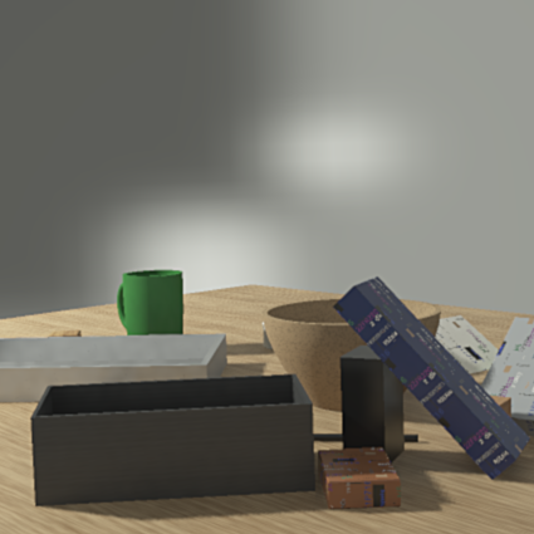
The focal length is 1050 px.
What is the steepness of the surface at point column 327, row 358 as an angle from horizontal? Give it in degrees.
67
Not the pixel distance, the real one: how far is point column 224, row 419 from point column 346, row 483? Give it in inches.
3.6
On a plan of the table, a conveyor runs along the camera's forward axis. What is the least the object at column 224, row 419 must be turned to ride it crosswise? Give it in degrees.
5
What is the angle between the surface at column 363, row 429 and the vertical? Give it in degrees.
0
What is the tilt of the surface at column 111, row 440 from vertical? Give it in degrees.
0
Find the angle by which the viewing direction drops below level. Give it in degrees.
6
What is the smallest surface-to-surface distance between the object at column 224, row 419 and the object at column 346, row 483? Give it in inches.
0.2
